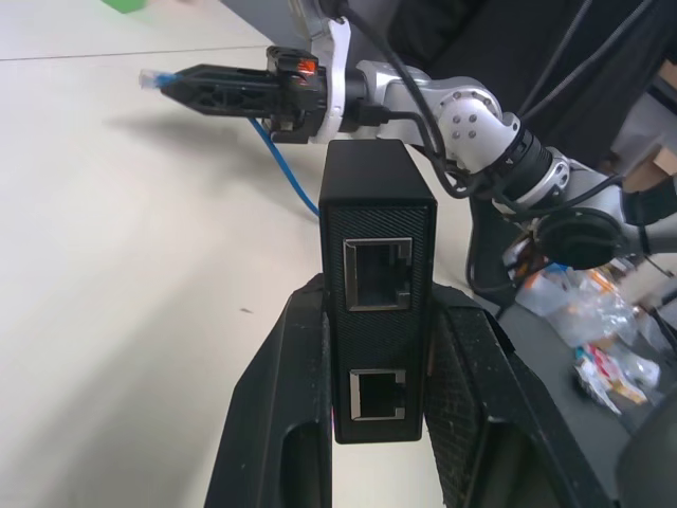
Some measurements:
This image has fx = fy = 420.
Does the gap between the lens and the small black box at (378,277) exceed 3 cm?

Yes.

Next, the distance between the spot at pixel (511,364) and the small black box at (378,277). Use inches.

Roughly 1.1 in.

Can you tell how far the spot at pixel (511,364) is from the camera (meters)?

The camera is 0.066 m from the spot at pixel (511,364).

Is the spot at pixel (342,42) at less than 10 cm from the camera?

No.

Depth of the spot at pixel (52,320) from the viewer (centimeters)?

I'd estimate 18.5 cm.

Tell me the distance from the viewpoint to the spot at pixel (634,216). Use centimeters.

That's 33.6 cm.

